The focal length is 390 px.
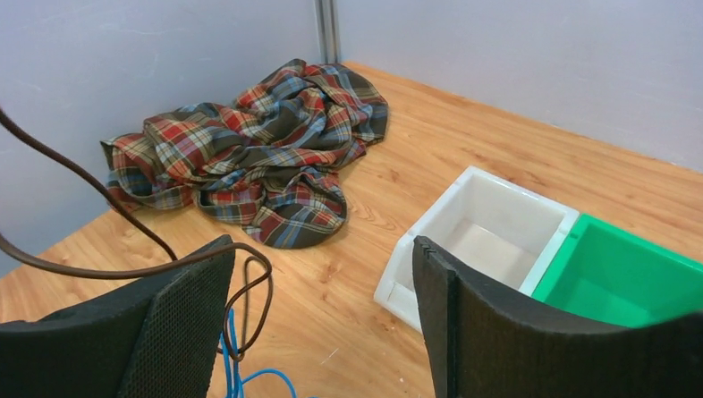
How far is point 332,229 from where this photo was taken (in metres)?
0.457

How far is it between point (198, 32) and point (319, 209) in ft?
1.127

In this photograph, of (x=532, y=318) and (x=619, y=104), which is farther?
(x=619, y=104)

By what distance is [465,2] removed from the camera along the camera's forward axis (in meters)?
0.589

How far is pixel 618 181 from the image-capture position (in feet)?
1.708

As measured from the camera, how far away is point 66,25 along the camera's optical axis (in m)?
0.444

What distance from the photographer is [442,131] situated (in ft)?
2.025

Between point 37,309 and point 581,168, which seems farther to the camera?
point 581,168

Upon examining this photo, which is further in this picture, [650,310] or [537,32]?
[537,32]

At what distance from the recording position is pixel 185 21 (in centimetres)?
55.1

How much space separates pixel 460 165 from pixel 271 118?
277mm

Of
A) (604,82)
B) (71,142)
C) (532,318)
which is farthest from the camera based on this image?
(604,82)

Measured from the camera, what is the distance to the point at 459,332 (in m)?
0.094

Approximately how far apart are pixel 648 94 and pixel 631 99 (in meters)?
0.019

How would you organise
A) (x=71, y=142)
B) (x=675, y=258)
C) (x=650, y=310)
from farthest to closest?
(x=71, y=142)
(x=650, y=310)
(x=675, y=258)

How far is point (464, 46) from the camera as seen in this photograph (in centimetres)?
63.1

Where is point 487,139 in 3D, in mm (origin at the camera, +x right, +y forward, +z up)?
(210, 598, 91)

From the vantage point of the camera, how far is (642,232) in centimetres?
46.0

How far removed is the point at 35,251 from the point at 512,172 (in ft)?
2.215

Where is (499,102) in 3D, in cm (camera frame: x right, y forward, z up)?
(24.8, 64.9, 16.2)

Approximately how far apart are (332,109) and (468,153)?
213mm

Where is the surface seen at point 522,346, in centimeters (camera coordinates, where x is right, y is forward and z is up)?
(2.8, 6.3, -2.4)

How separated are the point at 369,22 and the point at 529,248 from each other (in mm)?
508
